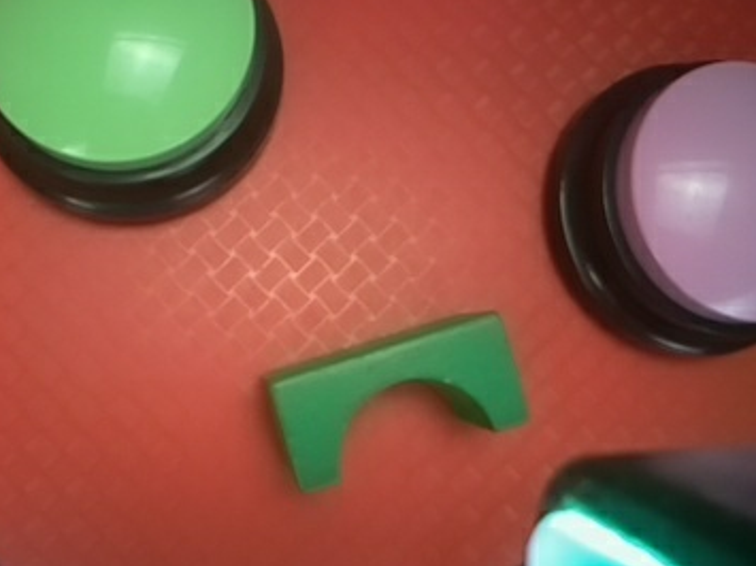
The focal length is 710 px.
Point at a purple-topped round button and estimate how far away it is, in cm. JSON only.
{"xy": [740, 184], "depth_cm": 17.5}
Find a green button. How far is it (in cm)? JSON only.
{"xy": [116, 9], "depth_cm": 16.9}
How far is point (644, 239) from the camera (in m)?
0.177
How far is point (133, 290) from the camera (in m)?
0.200
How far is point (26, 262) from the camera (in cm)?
19.9
